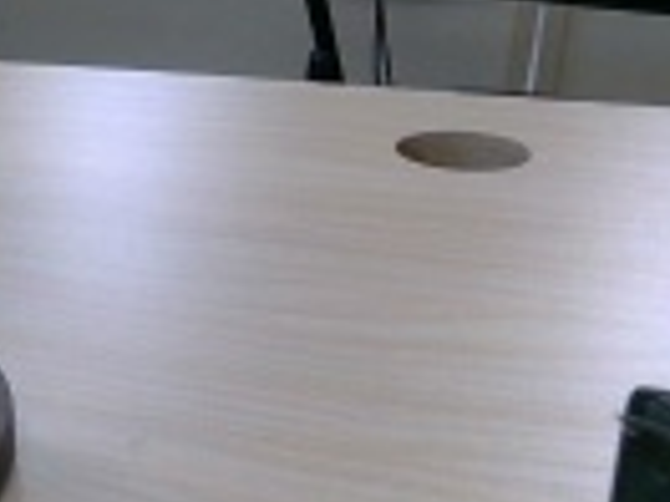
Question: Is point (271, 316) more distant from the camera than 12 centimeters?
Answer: Yes.

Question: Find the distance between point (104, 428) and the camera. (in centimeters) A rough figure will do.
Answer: It's 25 centimeters away.

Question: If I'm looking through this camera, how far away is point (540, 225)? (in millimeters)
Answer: 379 millimeters, roughly.

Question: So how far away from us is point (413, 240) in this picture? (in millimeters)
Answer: Looks like 361 millimeters.

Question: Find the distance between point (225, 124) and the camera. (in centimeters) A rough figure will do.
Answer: 47 centimeters.

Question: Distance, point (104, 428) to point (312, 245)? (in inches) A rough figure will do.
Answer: Approximately 5 inches.

